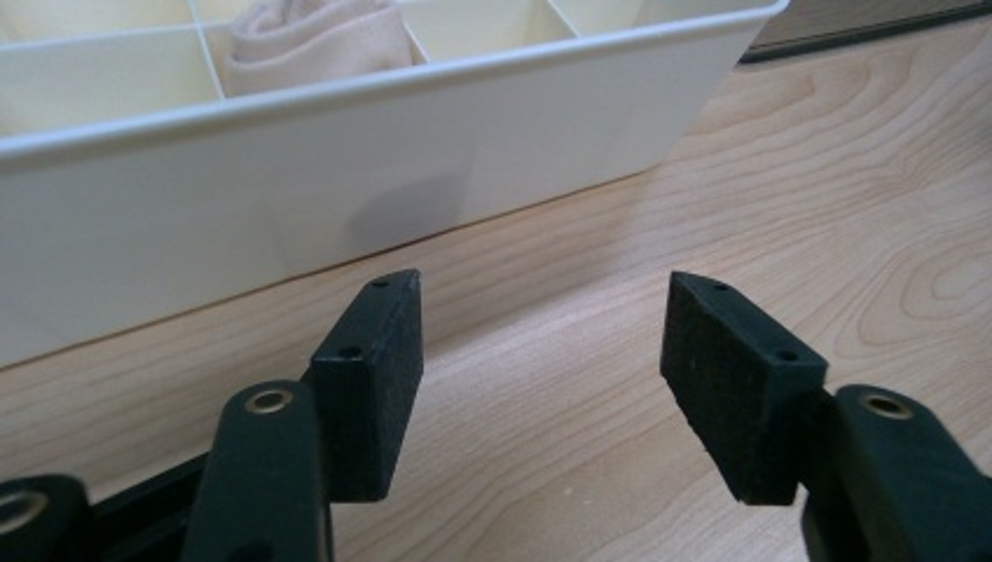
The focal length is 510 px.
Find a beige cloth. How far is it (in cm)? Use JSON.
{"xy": [305, 40], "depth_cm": 13.3}
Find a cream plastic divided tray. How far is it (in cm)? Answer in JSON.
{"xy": [188, 193], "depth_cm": 10.8}
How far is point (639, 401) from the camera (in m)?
0.17
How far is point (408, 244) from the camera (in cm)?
17.9
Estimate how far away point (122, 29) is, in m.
0.19
